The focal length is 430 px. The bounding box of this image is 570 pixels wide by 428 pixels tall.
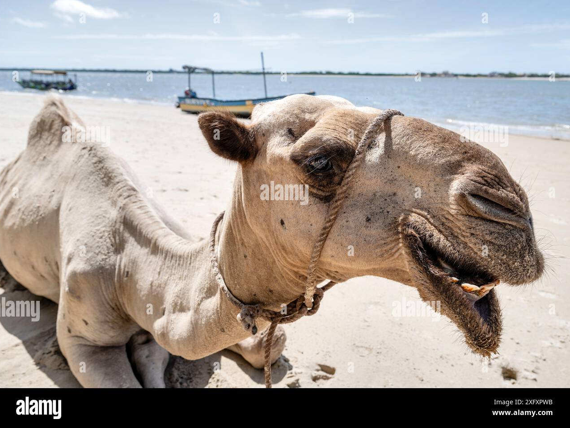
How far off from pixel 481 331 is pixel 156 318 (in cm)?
194

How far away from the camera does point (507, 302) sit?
486cm

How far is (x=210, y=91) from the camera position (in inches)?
2959

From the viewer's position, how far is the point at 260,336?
3552 mm

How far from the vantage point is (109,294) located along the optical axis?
312 cm

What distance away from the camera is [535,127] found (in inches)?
912

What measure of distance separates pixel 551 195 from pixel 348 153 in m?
8.62

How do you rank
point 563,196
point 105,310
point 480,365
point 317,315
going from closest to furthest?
point 105,310
point 480,365
point 317,315
point 563,196

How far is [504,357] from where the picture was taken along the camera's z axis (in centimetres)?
391

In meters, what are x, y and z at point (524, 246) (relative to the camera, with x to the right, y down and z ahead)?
(0.79, 0.11, 1.44)

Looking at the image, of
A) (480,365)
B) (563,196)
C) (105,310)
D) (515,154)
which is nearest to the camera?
(105,310)

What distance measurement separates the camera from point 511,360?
386cm

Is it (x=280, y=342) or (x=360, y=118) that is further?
(x=280, y=342)

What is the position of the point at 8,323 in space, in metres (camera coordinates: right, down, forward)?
(-2.57, 1.01, 4.03)

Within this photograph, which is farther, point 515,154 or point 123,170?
point 515,154

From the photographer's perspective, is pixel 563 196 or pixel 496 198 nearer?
pixel 496 198

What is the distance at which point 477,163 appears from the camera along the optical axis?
1523 millimetres

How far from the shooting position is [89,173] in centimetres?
351

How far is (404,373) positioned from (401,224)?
2541 mm

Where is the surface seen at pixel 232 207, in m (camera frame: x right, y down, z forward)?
(-0.27, -0.04, 2.23)

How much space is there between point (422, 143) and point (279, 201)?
2.10 ft

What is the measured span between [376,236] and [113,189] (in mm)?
2394

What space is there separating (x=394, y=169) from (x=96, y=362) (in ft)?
8.53
